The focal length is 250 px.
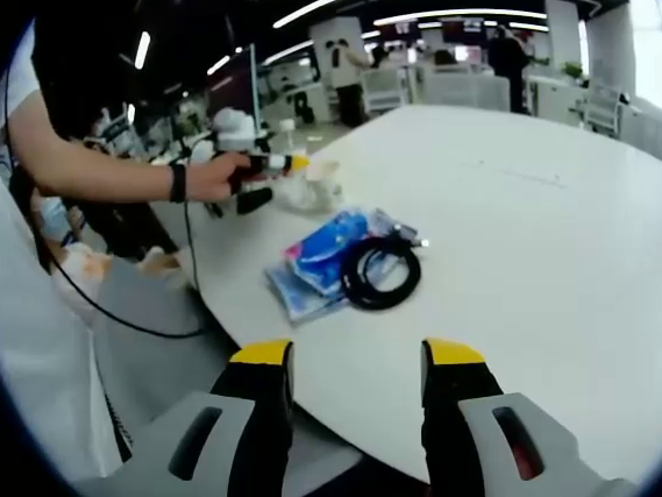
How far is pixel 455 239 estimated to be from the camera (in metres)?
0.335

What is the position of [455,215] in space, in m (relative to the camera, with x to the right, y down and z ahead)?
(0.207, -0.053, 0.372)

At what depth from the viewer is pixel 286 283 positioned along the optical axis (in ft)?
1.096

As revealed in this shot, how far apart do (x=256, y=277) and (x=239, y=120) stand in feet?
0.861

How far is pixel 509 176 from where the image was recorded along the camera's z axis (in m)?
0.409

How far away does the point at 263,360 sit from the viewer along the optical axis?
8.7 cm

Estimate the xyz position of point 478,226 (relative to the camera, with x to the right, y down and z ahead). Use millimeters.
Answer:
(232, -32, 338)

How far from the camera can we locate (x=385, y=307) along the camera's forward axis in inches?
11.26

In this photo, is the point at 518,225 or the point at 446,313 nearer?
the point at 446,313

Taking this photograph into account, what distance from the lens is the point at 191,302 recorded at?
39.5 cm

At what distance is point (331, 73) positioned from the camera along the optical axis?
8.967 feet

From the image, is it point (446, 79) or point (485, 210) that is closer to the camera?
point (485, 210)

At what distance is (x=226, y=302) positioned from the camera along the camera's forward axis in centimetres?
36.8

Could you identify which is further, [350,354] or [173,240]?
[173,240]

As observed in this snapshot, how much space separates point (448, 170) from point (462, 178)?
4.9cm

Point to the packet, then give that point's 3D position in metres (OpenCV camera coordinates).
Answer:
[320, 257], at (-0.014, 0.012, 0.327)

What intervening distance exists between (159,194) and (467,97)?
3.975ft

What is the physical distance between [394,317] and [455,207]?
0.770 ft
